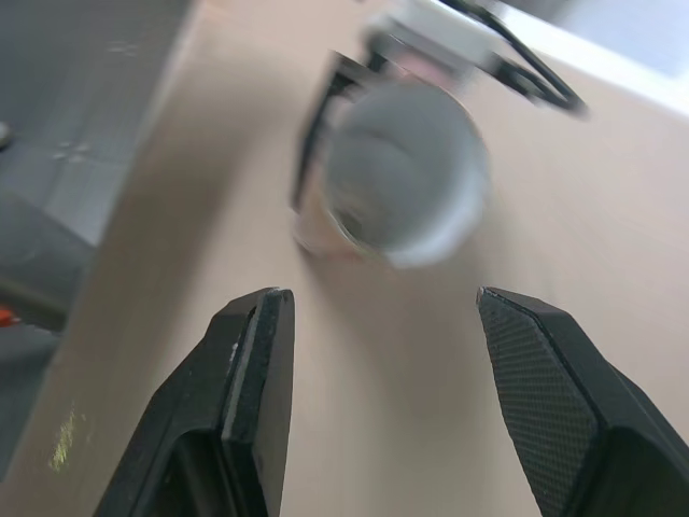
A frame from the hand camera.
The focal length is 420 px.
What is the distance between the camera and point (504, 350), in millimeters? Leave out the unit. 88
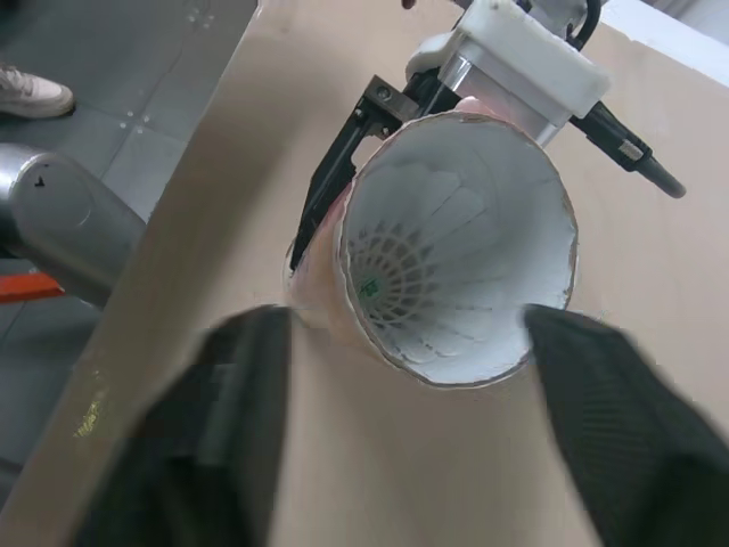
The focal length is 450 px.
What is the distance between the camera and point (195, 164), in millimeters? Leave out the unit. 250
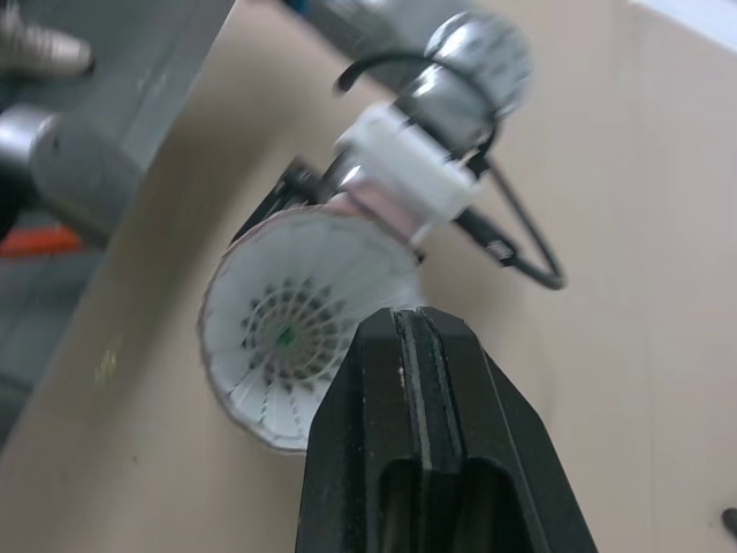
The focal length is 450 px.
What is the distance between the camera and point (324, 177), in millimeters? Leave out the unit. 189
